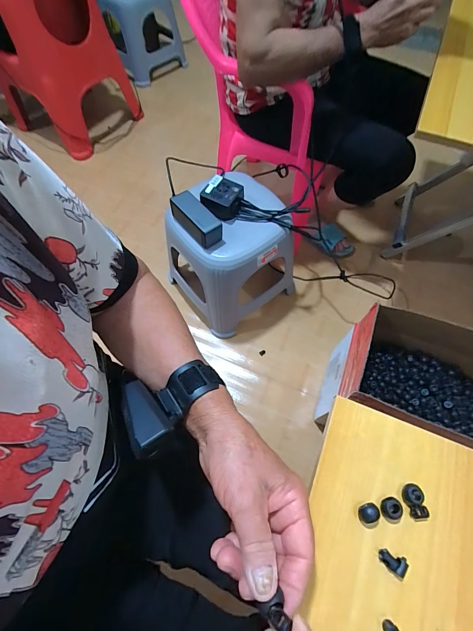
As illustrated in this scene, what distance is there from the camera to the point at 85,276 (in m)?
0.24

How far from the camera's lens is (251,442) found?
24.0cm

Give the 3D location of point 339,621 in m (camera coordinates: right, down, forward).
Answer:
(0.083, 0.249, 0.246)

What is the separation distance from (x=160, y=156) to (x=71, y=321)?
3.731 feet

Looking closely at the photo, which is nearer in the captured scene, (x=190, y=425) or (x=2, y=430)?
(x=2, y=430)

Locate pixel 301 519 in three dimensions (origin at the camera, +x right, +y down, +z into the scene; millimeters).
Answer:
(47, 147, 218)

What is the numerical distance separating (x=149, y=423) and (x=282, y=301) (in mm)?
738

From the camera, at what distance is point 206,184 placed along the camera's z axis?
679 millimetres

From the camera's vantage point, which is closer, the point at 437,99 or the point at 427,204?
the point at 437,99

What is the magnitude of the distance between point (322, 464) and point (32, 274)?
0.968 ft

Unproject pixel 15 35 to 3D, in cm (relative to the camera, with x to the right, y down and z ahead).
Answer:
(-65.5, -83.2, 89.9)

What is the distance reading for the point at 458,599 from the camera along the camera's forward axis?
254 mm

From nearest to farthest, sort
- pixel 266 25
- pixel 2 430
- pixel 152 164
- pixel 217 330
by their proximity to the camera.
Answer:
pixel 2 430
pixel 266 25
pixel 217 330
pixel 152 164

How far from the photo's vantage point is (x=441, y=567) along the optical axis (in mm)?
263

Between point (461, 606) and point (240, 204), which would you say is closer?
point (461, 606)

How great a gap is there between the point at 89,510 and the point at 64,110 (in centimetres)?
126.8

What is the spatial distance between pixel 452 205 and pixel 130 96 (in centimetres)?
129.6

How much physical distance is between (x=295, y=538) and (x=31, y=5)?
4.497 ft

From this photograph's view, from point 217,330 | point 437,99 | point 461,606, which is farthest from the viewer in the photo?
point 217,330

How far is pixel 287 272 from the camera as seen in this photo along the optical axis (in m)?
0.84

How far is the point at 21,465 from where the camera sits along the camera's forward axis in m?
0.19

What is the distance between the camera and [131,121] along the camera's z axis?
1256 mm

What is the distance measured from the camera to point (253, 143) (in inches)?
30.92
